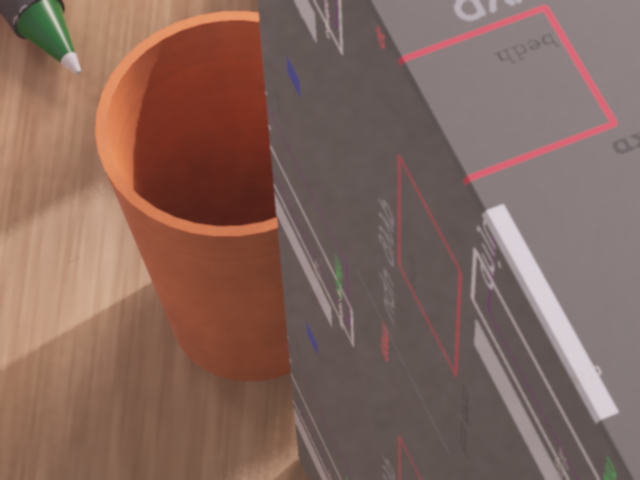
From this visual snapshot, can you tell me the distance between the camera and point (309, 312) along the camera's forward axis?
55.0 centimetres

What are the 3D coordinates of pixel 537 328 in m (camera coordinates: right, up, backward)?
(0.034, -0.014, -0.351)

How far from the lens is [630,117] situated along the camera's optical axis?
14.44 inches

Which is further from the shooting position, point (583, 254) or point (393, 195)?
point (393, 195)

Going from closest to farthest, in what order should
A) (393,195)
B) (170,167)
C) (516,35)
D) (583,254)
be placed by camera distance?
(583,254) < (516,35) < (393,195) < (170,167)

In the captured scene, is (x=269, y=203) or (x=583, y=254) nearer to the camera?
(x=583, y=254)

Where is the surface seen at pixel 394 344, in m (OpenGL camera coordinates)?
(0.015, -0.022, -0.464)

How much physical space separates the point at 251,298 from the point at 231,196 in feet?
0.221

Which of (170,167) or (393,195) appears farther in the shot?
(170,167)

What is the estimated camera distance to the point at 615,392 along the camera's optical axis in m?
0.341

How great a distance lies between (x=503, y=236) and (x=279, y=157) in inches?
6.41

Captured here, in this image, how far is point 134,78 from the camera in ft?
2.018

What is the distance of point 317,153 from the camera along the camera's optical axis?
0.469 meters

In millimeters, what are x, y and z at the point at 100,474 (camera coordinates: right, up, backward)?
(-65, -69, -660)

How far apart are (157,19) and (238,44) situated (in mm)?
126

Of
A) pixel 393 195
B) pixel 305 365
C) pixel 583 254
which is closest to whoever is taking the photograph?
pixel 583 254

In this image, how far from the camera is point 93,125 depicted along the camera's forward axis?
0.725m

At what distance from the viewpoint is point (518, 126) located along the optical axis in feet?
1.203

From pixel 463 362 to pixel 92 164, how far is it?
32.6cm

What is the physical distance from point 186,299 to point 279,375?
0.189 ft

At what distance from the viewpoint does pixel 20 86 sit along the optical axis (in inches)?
28.88

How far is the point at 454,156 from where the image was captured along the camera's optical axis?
36.4 centimetres

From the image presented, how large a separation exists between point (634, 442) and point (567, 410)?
0.71 inches
